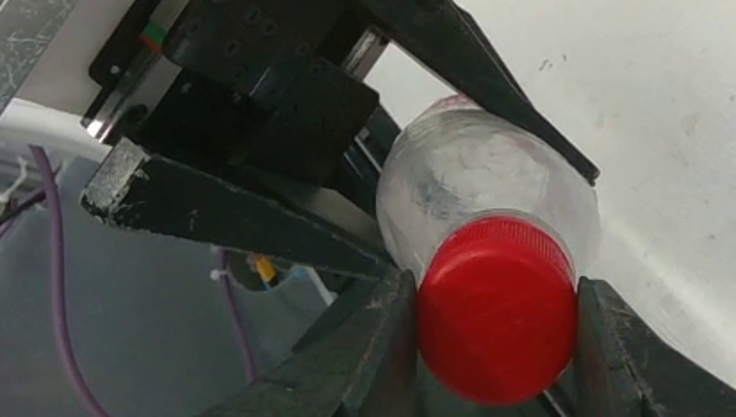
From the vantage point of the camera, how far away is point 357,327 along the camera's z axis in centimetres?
11.5

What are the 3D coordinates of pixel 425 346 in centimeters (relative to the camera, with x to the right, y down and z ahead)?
(1.0, 2.4, 13.6)

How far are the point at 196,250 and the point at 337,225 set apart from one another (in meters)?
0.485

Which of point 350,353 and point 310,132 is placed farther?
point 310,132

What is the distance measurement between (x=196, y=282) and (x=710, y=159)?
43.4 centimetres

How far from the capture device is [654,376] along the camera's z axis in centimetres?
8.9

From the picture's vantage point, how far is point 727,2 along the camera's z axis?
1.448 ft

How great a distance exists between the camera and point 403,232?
0.193 meters

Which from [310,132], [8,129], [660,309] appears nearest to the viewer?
[310,132]

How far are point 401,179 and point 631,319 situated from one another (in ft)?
0.317

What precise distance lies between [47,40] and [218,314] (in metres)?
0.527

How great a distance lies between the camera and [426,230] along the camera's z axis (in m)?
0.185

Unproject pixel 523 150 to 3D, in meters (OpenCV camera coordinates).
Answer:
(0.041, -0.015, 0.200)

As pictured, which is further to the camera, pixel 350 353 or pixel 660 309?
pixel 660 309

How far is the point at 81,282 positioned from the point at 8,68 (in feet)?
2.221

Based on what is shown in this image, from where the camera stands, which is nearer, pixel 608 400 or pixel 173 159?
pixel 608 400

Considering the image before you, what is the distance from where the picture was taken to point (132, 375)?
0.710 metres

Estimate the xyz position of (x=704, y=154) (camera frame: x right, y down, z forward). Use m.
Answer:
(0.199, -0.032, 0.431)

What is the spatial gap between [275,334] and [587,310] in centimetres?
51.1

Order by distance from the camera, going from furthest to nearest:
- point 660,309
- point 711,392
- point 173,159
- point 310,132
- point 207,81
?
point 660,309 → point 310,132 → point 207,81 → point 173,159 → point 711,392

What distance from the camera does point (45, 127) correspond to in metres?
0.489

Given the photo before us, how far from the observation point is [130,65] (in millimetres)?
203

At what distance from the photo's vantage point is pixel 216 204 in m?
0.210
